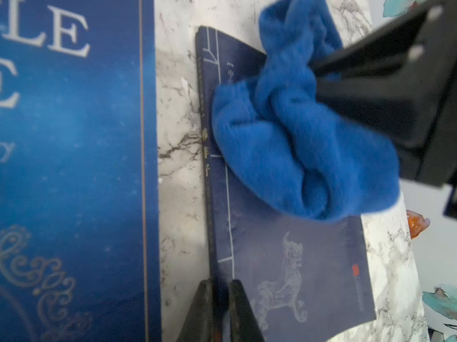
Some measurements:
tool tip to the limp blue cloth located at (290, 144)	7.7 centimeters.
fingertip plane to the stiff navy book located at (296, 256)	3.0 centimeters.
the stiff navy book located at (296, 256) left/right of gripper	Right.
